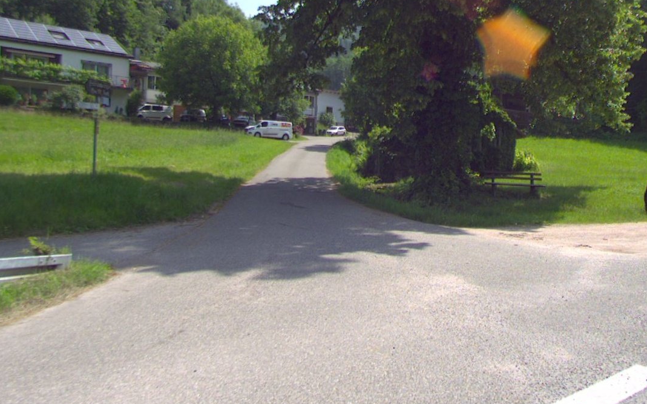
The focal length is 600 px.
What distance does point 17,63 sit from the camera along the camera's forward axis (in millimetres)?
56562

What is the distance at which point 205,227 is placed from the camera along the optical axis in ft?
39.3

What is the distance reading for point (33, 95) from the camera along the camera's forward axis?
56077 mm

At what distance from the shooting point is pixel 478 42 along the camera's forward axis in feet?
60.6

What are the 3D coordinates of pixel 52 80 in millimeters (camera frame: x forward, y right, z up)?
(58571, -25438, 11096)

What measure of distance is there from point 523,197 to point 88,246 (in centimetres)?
1364

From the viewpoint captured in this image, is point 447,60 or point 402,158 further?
point 402,158

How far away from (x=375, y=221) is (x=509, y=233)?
288 centimetres

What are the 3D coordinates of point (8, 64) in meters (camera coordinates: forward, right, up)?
(56.23, -28.30, 12.07)

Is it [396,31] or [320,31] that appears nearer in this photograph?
[396,31]

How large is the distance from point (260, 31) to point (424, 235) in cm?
1410

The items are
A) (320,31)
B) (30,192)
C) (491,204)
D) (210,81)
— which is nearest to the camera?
(30,192)

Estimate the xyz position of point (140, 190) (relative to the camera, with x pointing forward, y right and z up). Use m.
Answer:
(13.91, -4.08, 0.28)

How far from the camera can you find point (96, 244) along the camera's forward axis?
10.00 m

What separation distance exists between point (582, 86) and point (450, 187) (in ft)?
24.5

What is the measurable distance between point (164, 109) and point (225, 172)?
46.8 meters

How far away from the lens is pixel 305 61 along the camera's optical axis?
71.9 feet

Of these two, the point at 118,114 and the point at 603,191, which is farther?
the point at 118,114

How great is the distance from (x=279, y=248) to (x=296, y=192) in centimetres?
990

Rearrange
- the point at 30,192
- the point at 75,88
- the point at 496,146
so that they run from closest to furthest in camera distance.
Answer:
the point at 30,192
the point at 496,146
the point at 75,88

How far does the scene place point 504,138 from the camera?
30.5m

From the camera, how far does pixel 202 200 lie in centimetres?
1587

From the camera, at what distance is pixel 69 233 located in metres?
11.0
